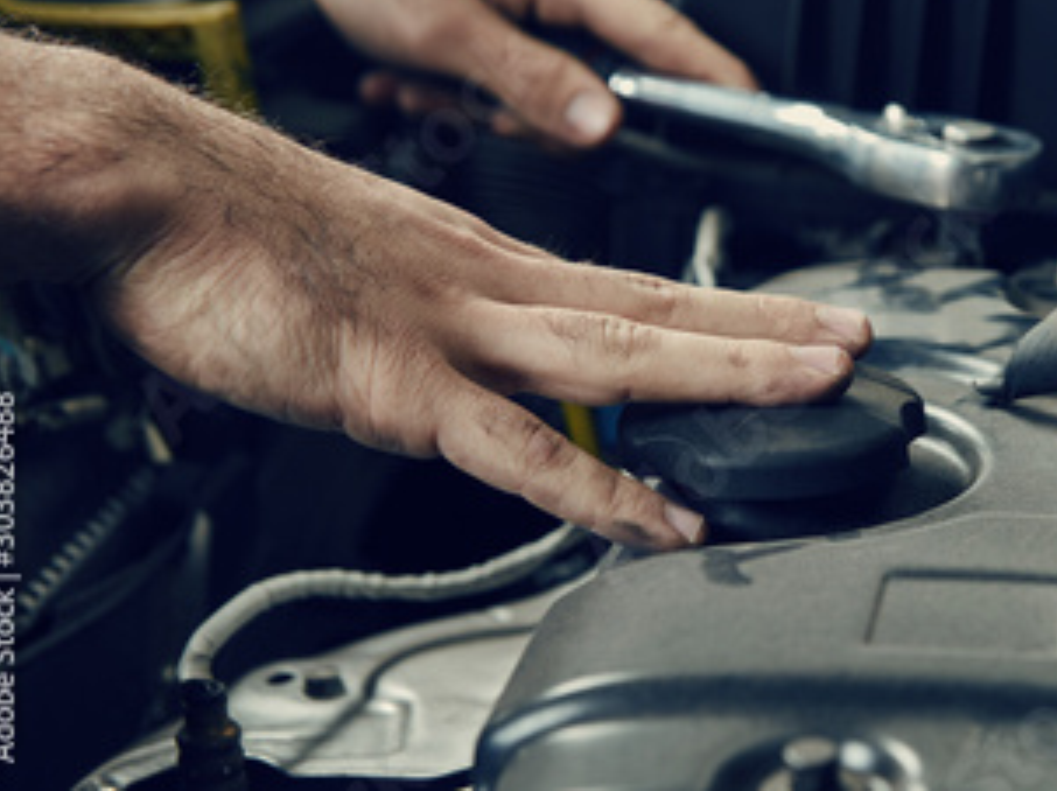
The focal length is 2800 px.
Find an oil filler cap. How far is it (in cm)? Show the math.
Pixel: (778, 442)
Edge pixels: (621, 456), (925, 428)
Size in pixels = √((925 − 621)² + (456 − 428)²) = 305 px
Actual size ≈ 8.0 cm
Depth = focal length × actual size / size in pixels = 2800 × 8.0 / 305 = 73.4 cm
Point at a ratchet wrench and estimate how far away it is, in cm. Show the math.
Pixel: (859, 141)
Edge pixels: (607, 82), (1030, 180)
Size in pixels = √((1030 − 607)² + (180 − 82)²) = 434 px
Actual size ≈ 14.1 cm
Depth = focal length × actual size / size in pixels = 2800 × 14.1 / 434 = 91.0 cm
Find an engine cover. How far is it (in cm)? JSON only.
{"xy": [876, 610], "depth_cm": 68.0}
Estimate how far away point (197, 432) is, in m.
0.973
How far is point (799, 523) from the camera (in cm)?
73.4
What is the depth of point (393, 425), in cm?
78.1
